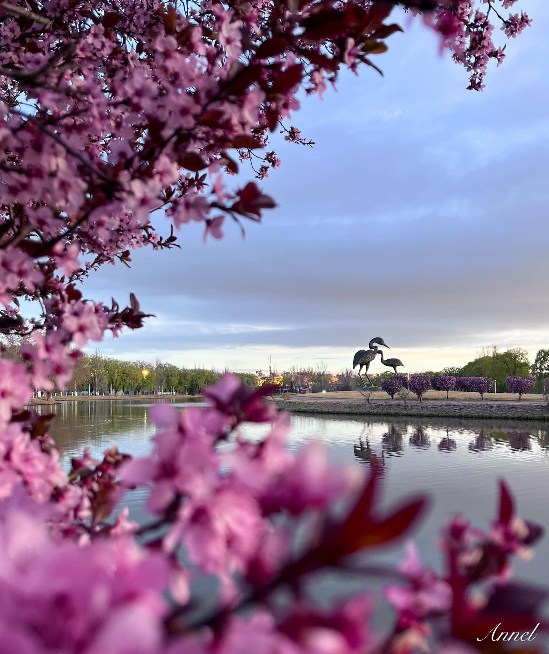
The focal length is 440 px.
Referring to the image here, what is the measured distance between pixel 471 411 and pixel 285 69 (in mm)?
20745

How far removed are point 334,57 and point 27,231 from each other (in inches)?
43.6

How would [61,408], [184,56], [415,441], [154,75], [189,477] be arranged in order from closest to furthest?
[189,477] → [184,56] → [154,75] → [415,441] → [61,408]

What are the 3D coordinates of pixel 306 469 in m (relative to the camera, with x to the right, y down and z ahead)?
(0.03, 0.15, 0.46)

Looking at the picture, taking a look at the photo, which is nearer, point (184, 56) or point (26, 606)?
point (26, 606)

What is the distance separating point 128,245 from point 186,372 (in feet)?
228

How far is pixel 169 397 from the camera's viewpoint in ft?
192

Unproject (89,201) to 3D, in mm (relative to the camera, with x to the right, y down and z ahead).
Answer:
(-524, -358, 1254)

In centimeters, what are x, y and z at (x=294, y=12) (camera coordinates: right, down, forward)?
(5, -83, 116)

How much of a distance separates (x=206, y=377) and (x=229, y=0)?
69745 millimetres

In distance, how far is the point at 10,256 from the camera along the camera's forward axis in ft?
3.94

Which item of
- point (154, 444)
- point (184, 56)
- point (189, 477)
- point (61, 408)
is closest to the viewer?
point (189, 477)

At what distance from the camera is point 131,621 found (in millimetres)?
361

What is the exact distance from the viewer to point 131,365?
66375mm

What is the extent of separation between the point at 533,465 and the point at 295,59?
29.8 feet

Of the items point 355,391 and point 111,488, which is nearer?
point 111,488

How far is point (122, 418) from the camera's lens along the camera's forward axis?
1994cm

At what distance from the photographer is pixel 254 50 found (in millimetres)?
1247

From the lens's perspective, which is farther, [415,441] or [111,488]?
[415,441]

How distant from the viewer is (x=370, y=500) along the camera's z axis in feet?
1.30

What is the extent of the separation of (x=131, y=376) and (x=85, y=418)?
140ft

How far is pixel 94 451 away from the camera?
991cm

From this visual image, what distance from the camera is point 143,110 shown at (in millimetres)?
1293
